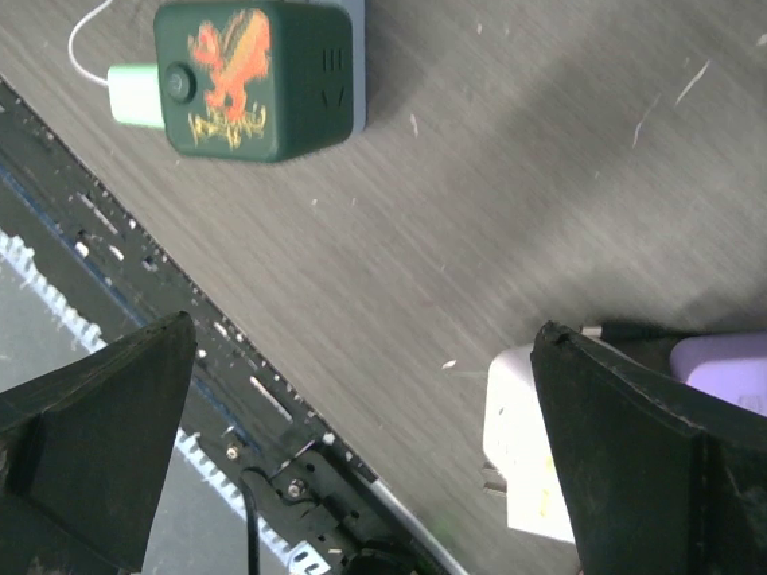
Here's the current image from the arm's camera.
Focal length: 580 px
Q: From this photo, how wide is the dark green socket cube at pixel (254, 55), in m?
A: The dark green socket cube at pixel (254, 55): about 0.073 m.
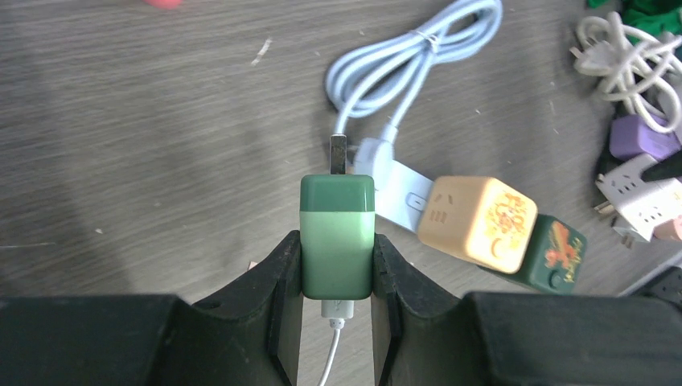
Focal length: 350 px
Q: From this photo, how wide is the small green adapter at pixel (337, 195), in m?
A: The small green adapter at pixel (337, 195): about 0.025 m.
